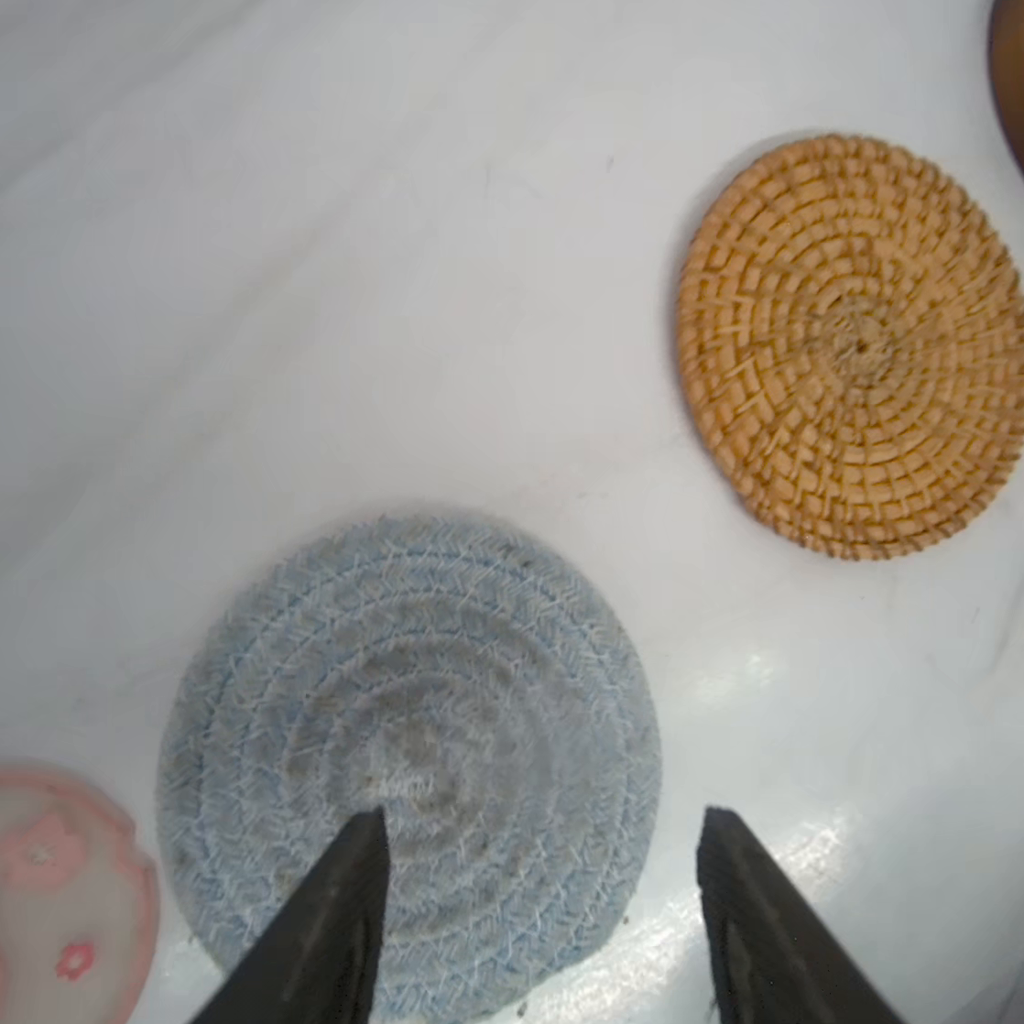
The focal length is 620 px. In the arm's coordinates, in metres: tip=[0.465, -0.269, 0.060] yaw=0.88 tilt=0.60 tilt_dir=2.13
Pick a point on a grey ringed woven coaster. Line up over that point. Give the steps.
Grey ringed woven coaster: pixel (409, 716)
Where the gripper would land: (507, 758)
Gap right in the image: about -0.022 m
Gap up in the image: about 0.010 m
Image right, in the arm's axes = (cos(yaw), sin(yaw)) = (cos(0.88), sin(0.88)) = (0.637, 0.771)
Image up, in the arm's axes = (-sin(yaw), cos(yaw)) = (-0.771, 0.637)
Move = gap right * image right + gap up * image up = -0.022 * (0.637, 0.771) + 0.010 * (-0.771, 0.637) = (-0.022, -0.011) m
New position = tip + move = (0.465, -0.269) + (-0.022, -0.011) = (0.443, -0.280) m
Distance to move = sqrt((-0.022)^2 + (-0.011)^2) = 0.025 m
Lined up before moving (within 0.02 m)? 0.025 >= 0.02, so no
